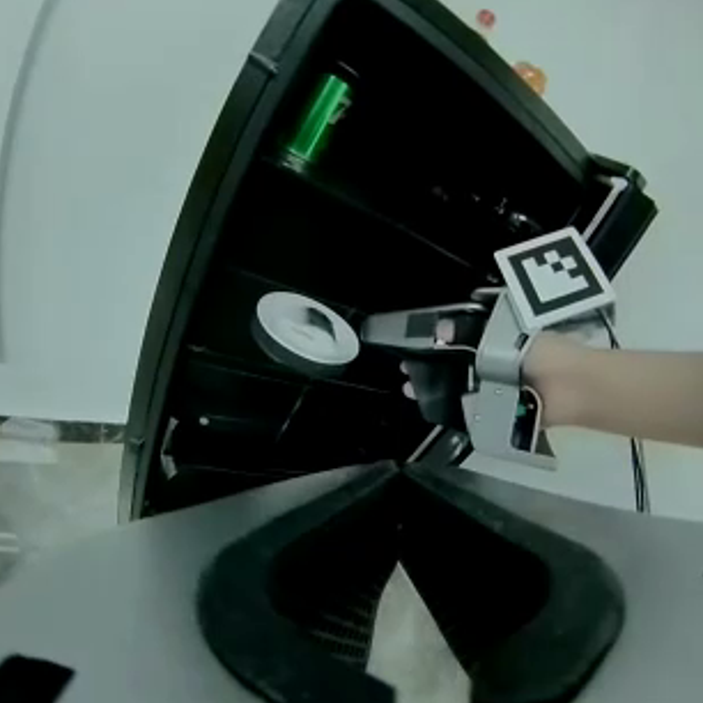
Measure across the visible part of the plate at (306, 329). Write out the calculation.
Physical span ~ 13.8 cm
Opposite edges: (255, 313), (357, 357)
Span in the image = sqrt((357 - 255)**2 + (357 - 313)**2) = 111 px
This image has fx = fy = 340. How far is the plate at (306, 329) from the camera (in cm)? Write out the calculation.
Depth = focal length * physical span / span in the image = 340 * 13.8 / 111 = 42.3 cm
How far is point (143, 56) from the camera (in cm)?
33.9
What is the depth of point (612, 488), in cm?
53.9
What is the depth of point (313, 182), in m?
0.28
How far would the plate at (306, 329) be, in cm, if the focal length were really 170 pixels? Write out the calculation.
Depth = focal length * physical span / span in the image = 170 * 13.8 / 111 = 21.1 cm
